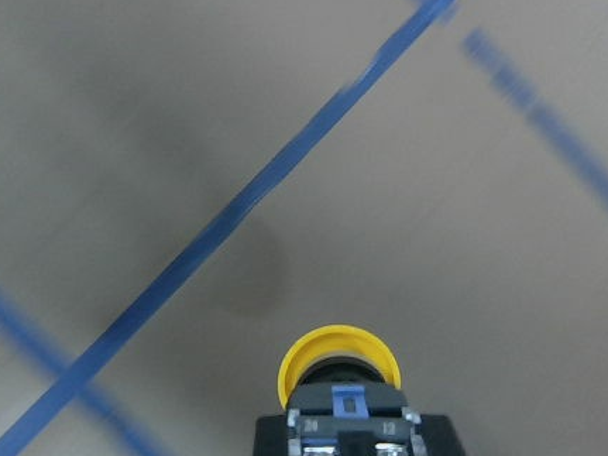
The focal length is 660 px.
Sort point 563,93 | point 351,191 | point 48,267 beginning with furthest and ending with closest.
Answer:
point 563,93, point 351,191, point 48,267

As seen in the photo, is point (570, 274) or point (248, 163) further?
point (570, 274)

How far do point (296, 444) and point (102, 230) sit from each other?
18.1 centimetres

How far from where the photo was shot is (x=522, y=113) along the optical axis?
329mm

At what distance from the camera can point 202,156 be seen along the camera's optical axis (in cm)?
30.1

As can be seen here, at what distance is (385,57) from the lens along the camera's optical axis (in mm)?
318

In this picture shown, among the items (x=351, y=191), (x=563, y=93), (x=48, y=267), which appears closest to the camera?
(x=48, y=267)

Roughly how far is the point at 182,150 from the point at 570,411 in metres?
0.225

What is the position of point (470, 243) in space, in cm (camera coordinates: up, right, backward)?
(-0.8, 8.1, -32.0)

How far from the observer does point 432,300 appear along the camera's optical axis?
31.5cm

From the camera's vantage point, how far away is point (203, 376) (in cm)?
29.5

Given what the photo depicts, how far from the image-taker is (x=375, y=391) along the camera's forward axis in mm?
164

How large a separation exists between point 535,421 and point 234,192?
0.181 m

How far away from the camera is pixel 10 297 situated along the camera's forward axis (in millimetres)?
283

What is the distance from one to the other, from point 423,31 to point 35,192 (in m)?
0.196

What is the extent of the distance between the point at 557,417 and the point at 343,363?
0.569ft

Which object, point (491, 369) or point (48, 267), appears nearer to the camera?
point (48, 267)

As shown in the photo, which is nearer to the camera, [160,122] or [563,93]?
[160,122]

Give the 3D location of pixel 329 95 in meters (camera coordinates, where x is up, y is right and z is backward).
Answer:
(0.063, 0.012, -0.312)

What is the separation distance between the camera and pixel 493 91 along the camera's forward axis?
1.071ft

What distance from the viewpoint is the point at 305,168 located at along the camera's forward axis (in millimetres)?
309

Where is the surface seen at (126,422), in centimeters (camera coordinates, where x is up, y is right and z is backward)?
(-8.5, -7.7, -28.9)

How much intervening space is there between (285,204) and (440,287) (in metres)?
0.084
